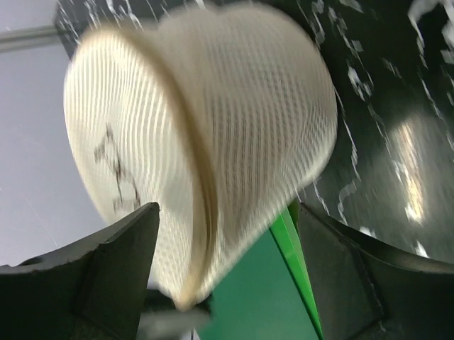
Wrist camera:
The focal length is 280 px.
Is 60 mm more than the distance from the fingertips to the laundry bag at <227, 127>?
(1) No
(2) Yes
(2) Yes
